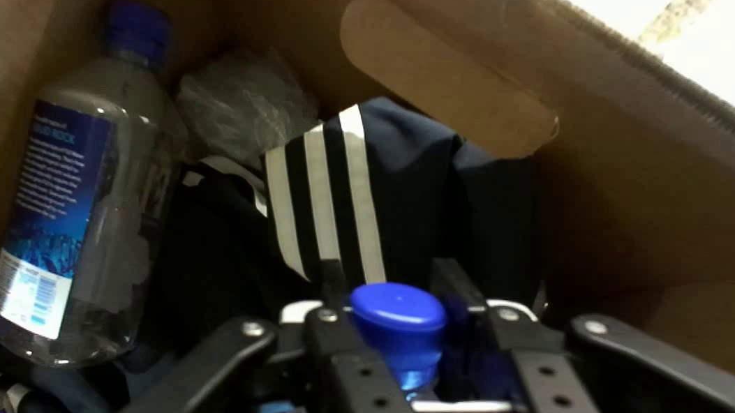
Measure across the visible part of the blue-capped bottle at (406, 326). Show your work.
Real size ≈ 3.1 cm
Endpoints: (375, 284), (438, 368)
Size in the image = √((438 − 375)² + (368 − 284)²) = 105 px
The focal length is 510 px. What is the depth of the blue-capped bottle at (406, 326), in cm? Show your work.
Distance = focal length × real size / size in the image = 510 × 3.1 / 105 = 15.1 cm
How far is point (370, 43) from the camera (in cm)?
22.6
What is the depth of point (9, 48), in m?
0.206
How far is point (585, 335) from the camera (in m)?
0.119
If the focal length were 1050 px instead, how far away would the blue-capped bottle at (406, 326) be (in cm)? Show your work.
Distance = focal length × real size / size in the image = 1050 × 3.1 / 105 = 31.0 cm
